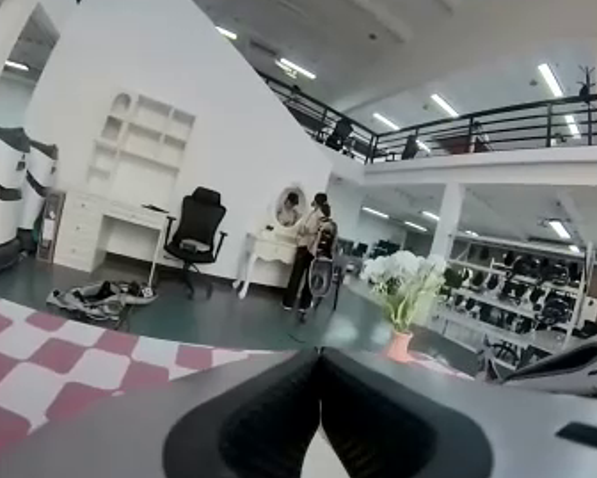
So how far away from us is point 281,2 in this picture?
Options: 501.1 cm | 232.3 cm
501.1 cm
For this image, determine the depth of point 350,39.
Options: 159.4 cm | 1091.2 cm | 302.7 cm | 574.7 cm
574.7 cm
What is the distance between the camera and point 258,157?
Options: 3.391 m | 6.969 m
3.391 m
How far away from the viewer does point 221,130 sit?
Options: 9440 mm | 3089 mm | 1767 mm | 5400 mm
3089 mm
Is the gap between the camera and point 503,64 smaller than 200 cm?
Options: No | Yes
No
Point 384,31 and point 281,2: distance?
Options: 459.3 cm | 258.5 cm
258.5 cm
